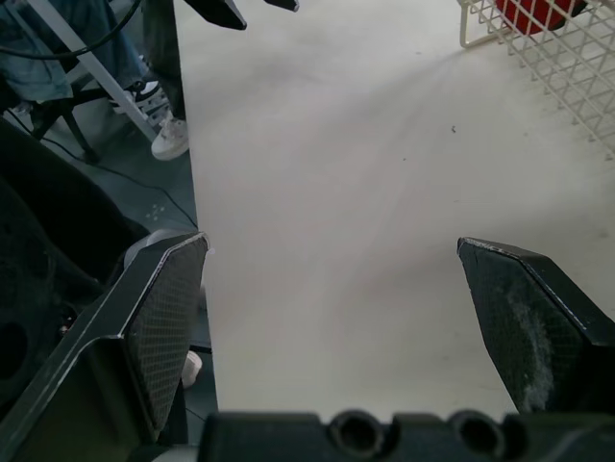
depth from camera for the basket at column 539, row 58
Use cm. 24.3 centimetres
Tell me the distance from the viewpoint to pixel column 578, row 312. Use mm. 64 millimetres
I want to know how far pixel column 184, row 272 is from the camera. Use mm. 86 millimetres
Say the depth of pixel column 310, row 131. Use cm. 27.8 centimetres
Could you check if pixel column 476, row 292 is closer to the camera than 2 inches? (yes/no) no
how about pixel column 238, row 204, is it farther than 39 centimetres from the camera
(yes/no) no
